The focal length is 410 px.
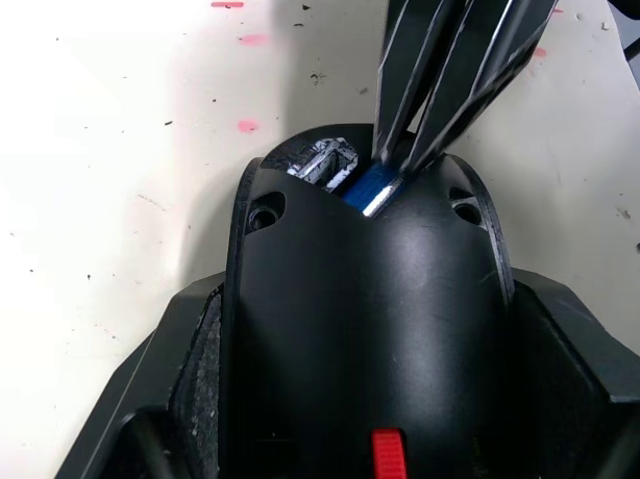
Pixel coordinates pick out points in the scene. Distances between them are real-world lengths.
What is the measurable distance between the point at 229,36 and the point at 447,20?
86 mm

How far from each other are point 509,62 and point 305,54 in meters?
0.078

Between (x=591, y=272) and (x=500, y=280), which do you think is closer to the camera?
(x=500, y=280)

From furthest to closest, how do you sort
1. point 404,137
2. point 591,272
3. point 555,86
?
point 555,86, point 591,272, point 404,137

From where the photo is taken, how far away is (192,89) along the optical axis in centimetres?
13.2

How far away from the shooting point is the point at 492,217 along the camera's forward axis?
0.089 meters

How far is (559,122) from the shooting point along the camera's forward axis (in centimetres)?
12.9

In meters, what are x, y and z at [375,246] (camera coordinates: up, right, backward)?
(-0.001, 0.011, -0.082)

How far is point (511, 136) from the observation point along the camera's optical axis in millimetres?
126

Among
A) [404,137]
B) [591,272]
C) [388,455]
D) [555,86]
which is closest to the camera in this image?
[388,455]

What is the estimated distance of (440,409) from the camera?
2.76 inches

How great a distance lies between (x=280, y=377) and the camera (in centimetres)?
7.2

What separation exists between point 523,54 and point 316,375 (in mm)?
74

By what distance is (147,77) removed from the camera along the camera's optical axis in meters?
0.134

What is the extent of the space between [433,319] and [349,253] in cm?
2.0

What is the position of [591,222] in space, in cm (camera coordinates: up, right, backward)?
(0.5, 7.7, -11.5)

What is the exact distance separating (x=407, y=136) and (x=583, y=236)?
0.210 feet

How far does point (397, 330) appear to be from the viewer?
0.249ft

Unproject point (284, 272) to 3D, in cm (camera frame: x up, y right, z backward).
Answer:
(-0.6, -0.7, -8.0)

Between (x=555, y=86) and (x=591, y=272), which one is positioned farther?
(x=555, y=86)

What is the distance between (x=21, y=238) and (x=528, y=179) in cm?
14.5

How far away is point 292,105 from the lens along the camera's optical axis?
13.0cm

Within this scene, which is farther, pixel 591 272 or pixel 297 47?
pixel 297 47
